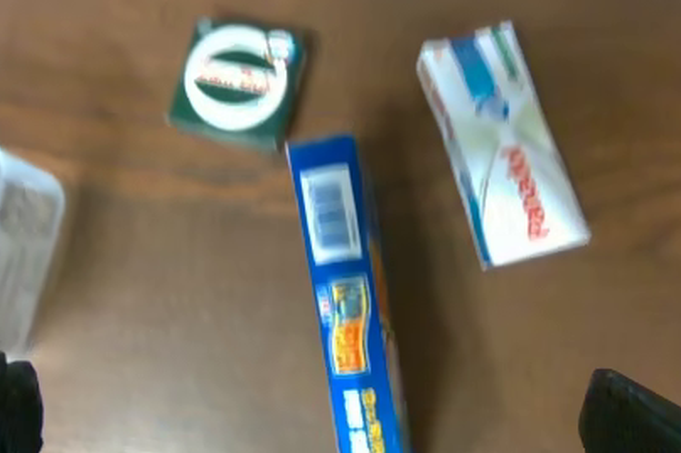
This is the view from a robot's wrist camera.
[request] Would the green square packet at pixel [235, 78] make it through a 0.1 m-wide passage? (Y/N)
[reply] Y
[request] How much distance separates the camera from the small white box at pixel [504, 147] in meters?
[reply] 0.276 m
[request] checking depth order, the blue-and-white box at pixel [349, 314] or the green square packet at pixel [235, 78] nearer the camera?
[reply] the blue-and-white box
